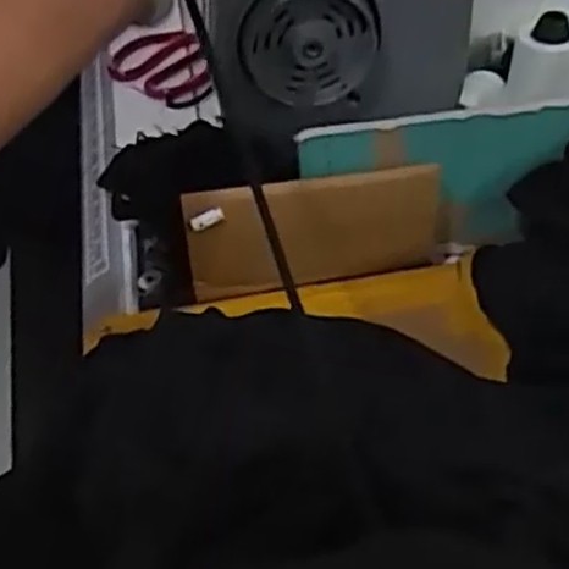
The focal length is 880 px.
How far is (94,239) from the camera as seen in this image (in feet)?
2.422

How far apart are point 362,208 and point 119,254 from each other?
220mm

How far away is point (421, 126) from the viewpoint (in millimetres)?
607

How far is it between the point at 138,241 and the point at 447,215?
0.249 meters

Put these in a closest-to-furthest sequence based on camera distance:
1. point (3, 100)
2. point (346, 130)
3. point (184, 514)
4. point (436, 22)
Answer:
1. point (184, 514)
2. point (3, 100)
3. point (346, 130)
4. point (436, 22)

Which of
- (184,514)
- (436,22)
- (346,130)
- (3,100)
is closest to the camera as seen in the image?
(184,514)

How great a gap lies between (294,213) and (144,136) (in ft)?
0.748

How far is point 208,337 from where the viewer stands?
531 mm

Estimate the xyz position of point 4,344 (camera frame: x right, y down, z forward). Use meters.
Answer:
(-0.345, 0.075, 1.073)

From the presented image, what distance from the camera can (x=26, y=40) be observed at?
1.382 feet

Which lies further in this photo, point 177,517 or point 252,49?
point 252,49

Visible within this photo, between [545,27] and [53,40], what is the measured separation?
16.79 inches

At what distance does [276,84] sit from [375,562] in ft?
1.337

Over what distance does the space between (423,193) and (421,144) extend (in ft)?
0.112

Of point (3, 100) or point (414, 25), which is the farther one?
point (414, 25)

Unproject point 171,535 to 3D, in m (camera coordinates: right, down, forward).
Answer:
(-0.047, 0.104, 0.359)

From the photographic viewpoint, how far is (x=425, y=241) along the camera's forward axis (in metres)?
0.664

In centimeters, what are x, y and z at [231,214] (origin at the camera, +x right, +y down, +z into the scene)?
(-3.6, -4.7, 58.9)

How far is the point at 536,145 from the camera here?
0.623 meters

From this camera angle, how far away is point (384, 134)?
24.01 inches

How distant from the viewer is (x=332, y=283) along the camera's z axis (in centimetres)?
64.2

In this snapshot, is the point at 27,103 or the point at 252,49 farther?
the point at 252,49

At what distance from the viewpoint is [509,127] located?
0.611 metres
